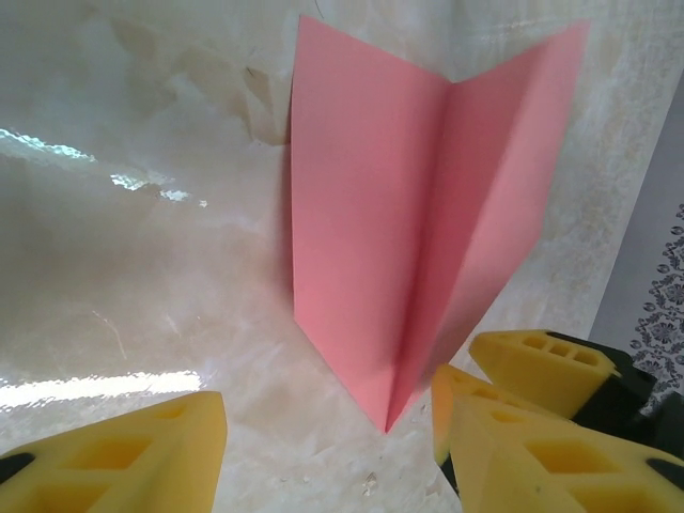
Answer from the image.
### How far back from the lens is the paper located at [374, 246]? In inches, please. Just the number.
7.5

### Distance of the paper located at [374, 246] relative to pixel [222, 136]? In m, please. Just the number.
0.088

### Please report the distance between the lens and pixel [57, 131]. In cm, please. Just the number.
9.7

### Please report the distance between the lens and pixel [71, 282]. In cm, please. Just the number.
10.8

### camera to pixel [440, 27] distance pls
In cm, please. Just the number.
18.3

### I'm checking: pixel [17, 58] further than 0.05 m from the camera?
yes

